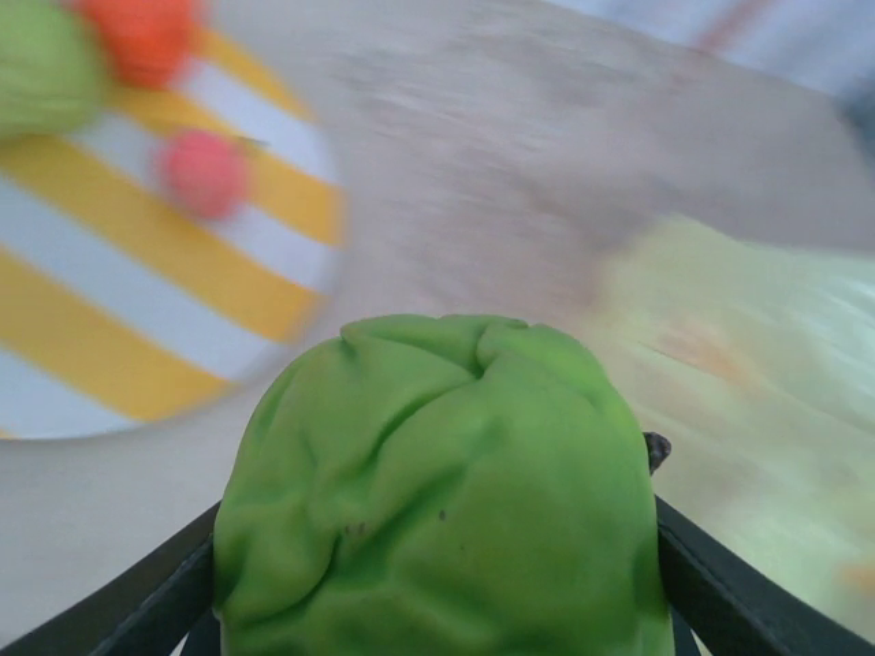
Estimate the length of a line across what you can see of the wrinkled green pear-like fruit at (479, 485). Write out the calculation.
Actual size ≈ 6.5 cm
Endpoints: (227, 485), (650, 485)
Apparent size = 650 - 227 = 423 px
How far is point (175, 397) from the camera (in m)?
0.237
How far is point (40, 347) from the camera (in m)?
0.228
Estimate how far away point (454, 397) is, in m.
0.077
